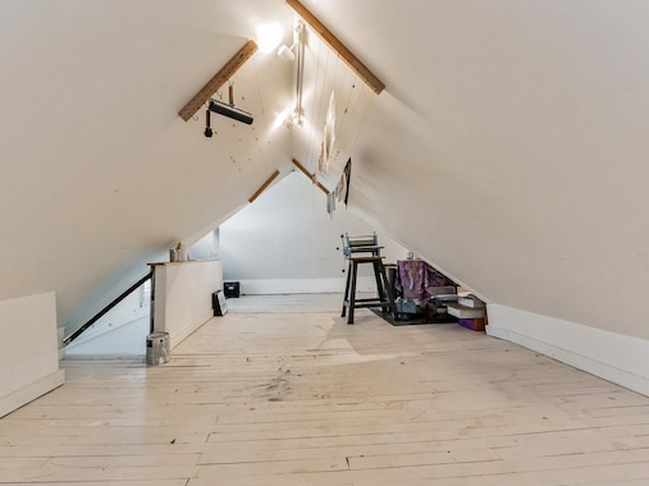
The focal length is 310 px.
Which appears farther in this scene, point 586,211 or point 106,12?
point 586,211

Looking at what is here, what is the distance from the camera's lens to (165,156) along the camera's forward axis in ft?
6.84

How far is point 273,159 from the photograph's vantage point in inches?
174

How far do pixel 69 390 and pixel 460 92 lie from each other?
3016 mm

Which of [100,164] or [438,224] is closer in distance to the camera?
[100,164]

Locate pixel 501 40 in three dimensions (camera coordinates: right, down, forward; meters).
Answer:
(0.60, -0.68, 1.10)

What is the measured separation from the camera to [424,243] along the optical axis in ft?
11.7

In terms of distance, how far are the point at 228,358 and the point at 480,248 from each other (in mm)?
2350

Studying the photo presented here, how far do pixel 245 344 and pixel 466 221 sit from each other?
2381 mm

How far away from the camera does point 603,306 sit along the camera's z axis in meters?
2.02

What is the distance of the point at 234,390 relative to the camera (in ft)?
6.77

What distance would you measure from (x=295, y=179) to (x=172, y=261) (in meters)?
4.01

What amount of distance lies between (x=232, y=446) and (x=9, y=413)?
147 cm

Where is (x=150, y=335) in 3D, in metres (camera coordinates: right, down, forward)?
(-1.54, 0.82, 2.66)

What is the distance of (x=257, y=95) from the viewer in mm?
2721

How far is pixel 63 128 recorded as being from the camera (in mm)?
1237

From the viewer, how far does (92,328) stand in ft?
12.1

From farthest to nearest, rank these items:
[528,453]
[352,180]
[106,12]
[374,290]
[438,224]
1. [374,290]
2. [352,180]
3. [438,224]
4. [528,453]
5. [106,12]

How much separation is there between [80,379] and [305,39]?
122 inches

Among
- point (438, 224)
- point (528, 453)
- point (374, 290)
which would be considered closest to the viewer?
point (528, 453)

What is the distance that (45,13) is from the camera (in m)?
0.90

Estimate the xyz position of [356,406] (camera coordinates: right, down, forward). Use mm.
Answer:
(187, 979, 1834)

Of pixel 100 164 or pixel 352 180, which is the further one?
pixel 352 180
